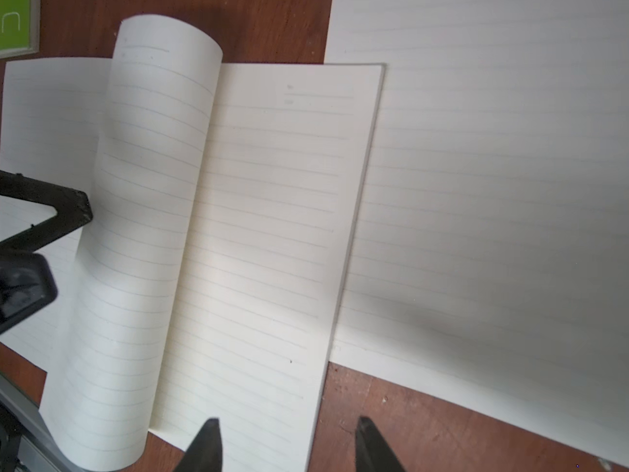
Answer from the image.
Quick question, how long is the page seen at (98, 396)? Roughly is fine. 0.21 m
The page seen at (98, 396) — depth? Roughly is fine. 0.16 m
